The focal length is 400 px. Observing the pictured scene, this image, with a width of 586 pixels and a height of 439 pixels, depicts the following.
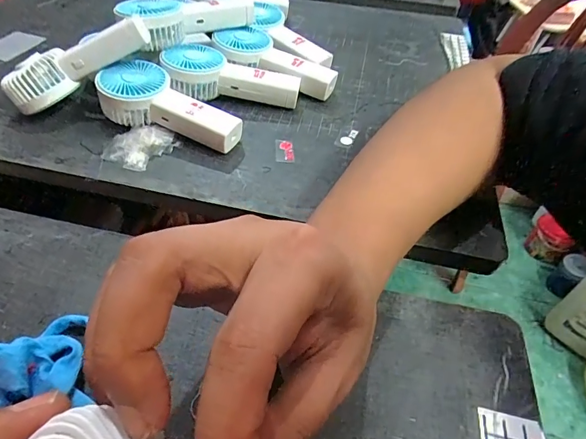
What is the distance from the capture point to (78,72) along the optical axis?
1.139 feet

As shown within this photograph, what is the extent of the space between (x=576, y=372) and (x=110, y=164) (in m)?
1.296

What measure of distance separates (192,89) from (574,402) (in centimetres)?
122.4

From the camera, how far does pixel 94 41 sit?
0.335 meters

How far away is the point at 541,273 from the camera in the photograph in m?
1.359

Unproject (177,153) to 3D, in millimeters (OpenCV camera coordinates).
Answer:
(-102, -58, 347)

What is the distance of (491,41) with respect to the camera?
6.618ft

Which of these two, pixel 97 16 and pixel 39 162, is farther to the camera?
pixel 97 16

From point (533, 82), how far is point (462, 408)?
0.699ft

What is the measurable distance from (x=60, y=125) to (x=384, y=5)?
1.678 ft

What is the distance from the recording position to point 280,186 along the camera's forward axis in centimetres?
32.9

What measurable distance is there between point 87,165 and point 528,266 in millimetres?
1409

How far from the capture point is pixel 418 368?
0.236 metres

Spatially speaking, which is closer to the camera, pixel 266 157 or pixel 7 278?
pixel 7 278

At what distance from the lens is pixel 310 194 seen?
1.066 feet

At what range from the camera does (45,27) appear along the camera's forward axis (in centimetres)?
49.0

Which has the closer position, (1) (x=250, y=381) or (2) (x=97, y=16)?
(1) (x=250, y=381)

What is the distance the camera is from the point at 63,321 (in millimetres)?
226

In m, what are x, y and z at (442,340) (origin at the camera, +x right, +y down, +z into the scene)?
(0.090, 0.073, 0.250)

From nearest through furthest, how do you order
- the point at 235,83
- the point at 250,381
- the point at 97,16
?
the point at 250,381 → the point at 235,83 → the point at 97,16

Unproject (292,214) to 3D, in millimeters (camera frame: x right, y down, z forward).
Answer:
(-1, -4, 309)

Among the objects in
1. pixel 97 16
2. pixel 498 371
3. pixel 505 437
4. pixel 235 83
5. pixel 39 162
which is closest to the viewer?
pixel 505 437

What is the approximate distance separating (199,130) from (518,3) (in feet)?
7.082
